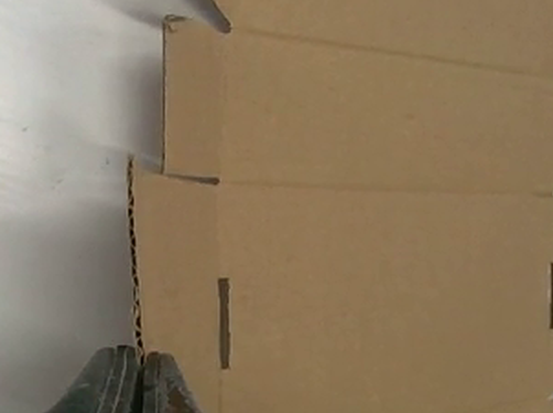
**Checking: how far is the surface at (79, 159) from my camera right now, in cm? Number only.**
22.4

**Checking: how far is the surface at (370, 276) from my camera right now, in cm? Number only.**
27.2

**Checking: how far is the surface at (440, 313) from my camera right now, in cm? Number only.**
29.2

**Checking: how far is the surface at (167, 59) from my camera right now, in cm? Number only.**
23.2

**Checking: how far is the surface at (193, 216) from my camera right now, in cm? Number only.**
23.1

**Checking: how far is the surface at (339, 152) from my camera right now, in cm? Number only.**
26.7

